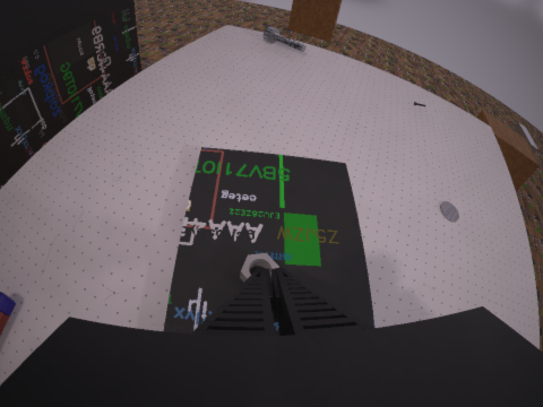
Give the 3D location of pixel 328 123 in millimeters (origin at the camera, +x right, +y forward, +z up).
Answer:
(61, 283, 85)

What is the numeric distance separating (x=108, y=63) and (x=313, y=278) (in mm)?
630

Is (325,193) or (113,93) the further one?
(113,93)

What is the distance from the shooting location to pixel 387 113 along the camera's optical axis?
0.322m

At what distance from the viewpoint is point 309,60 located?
384 millimetres

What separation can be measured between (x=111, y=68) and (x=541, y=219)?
307.5 cm

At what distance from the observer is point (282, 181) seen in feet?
0.689

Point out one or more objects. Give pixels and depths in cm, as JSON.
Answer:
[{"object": "coin", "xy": [449, 211], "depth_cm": 23.2}, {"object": "nut", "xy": [257, 261], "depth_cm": 16.1}, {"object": "bolt", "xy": [274, 35], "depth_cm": 39.2}, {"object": "book", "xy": [269, 221], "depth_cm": 18.7}]

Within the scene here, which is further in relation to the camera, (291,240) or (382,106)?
(382,106)

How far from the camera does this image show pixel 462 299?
0.179 meters

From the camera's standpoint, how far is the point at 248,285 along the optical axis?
10.5 cm

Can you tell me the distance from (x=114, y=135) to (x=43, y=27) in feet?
1.162

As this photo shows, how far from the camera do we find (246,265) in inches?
6.06

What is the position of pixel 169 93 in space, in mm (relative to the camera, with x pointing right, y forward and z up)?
(-114, 281, 125)

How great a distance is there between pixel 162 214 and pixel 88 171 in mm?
86

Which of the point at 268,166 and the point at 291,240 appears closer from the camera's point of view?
the point at 291,240

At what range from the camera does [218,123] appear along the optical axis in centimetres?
25.7

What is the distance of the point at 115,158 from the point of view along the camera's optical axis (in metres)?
0.213
